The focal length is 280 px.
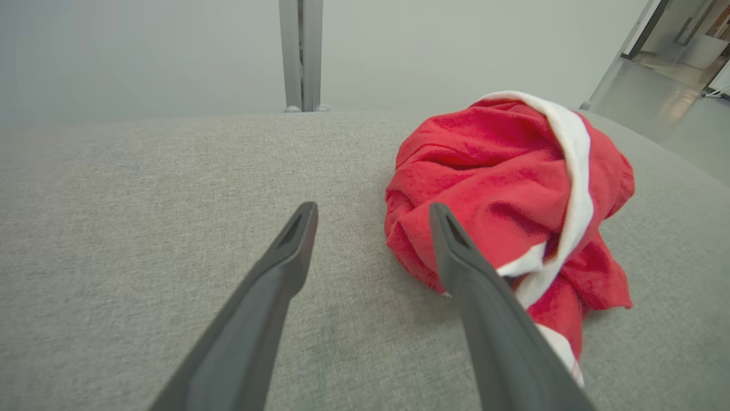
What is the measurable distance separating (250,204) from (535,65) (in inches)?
34.21

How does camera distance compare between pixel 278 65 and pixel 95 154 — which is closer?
pixel 95 154

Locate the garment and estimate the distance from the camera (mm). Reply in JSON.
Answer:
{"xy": [491, 183], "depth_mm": 131}

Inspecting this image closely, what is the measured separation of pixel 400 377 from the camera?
0.131 meters

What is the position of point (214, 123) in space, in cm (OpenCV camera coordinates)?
(-15.8, -7.7, 29.0)

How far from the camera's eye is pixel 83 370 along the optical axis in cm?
11.4

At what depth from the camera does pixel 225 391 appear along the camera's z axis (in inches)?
2.06

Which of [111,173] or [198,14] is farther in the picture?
[198,14]

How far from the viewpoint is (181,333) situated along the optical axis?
0.430 ft

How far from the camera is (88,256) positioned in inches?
5.99

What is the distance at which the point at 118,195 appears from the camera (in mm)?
188

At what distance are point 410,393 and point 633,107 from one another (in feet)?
9.412

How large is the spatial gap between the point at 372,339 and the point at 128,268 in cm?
14.0

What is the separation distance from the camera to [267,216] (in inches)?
7.49

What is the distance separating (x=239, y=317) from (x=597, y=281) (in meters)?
0.183

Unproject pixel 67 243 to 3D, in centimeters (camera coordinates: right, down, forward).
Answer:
(-17.7, 2.8, 15.6)

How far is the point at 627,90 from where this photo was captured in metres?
2.310

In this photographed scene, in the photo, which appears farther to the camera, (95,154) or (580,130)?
(95,154)
